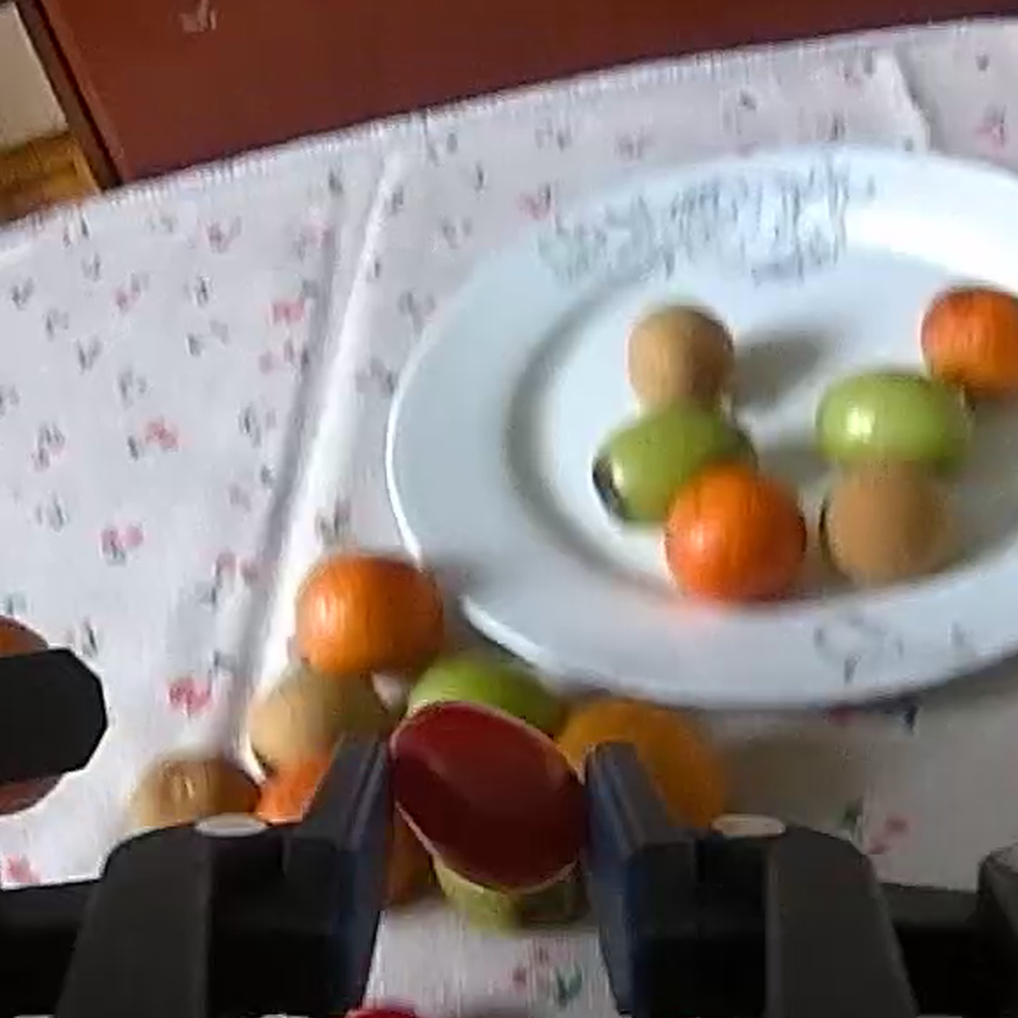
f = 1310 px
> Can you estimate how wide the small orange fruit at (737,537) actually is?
0.030 metres.
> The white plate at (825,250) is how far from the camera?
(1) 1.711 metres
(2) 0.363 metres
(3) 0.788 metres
(2) 0.363 metres
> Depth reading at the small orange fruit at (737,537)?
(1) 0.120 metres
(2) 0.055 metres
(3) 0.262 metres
(3) 0.262 metres
